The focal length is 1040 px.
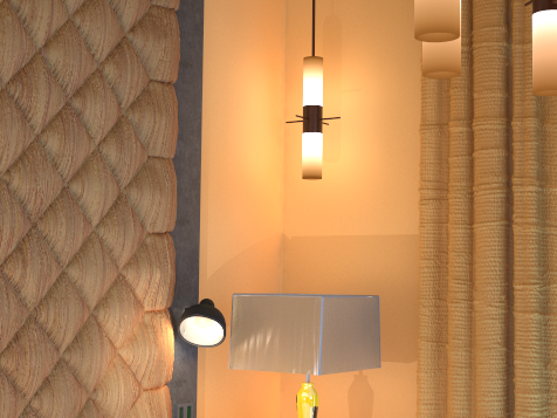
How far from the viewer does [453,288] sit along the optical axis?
4.12m

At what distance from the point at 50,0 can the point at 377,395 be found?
86.1 inches

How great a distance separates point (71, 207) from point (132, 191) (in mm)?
343

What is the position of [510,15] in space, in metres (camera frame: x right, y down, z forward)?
(0.92, -0.76, 4.15)

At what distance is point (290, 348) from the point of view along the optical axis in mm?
3946

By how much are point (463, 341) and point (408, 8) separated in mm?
1476

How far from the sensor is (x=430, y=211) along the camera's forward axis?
423 centimetres

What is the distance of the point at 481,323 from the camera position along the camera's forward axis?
4.04 m

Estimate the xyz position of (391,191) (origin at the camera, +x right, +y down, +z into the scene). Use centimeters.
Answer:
(49, -8, 454)

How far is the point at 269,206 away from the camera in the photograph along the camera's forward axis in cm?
475

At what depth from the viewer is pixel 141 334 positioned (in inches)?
151

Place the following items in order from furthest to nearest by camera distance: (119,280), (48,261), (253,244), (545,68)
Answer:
(253,244) > (119,280) > (48,261) > (545,68)

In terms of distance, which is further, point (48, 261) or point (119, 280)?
point (119, 280)

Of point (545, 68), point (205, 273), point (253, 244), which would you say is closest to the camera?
point (545, 68)

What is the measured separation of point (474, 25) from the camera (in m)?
4.16

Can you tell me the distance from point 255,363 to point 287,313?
239 millimetres

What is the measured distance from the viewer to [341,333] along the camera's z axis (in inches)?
158

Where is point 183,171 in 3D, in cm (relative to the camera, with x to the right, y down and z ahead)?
(-38, -15, 413)

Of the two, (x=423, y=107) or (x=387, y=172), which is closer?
(x=423, y=107)

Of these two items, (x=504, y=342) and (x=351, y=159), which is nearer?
(x=504, y=342)

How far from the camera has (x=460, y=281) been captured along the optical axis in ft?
13.5

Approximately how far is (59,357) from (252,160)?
1494 millimetres

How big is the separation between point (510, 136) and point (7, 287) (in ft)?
6.68
